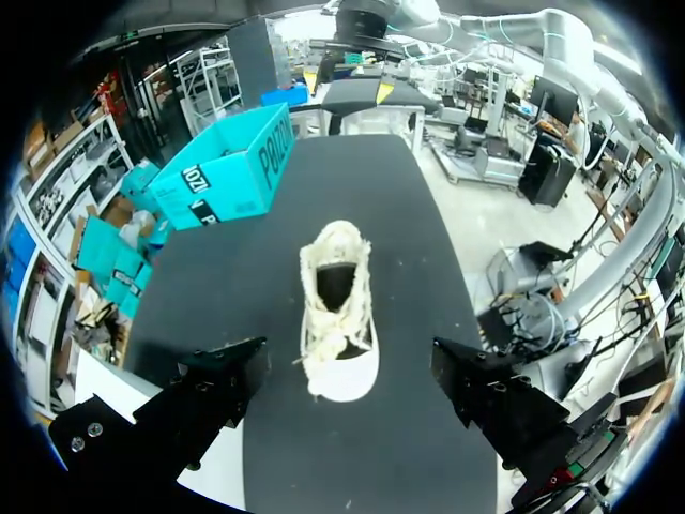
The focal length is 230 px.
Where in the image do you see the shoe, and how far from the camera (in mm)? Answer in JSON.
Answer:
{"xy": [337, 311], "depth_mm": 258}

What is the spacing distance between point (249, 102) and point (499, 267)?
2028 millimetres

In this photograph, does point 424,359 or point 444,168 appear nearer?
point 424,359

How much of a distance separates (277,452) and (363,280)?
25.7 centimetres

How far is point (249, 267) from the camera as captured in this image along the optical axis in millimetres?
384

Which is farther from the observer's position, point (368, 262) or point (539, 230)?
point (539, 230)

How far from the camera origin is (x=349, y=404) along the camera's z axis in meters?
0.25

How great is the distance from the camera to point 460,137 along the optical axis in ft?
6.05

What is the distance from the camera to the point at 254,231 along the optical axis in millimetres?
436

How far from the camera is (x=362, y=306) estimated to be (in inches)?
9.98

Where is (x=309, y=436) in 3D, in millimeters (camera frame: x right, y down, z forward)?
(-50, 220, 224)

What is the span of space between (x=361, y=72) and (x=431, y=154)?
1899 mm

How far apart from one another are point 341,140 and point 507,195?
6.014ft

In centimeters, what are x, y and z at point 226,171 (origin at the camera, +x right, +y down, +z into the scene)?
(-23.6, -17.7, 36.2)

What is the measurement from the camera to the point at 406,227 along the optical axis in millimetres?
425

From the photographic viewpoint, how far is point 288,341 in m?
0.30

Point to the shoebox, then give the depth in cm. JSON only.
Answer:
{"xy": [218, 171], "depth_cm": 35.8}

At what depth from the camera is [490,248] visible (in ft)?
4.31

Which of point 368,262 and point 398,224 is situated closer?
point 368,262
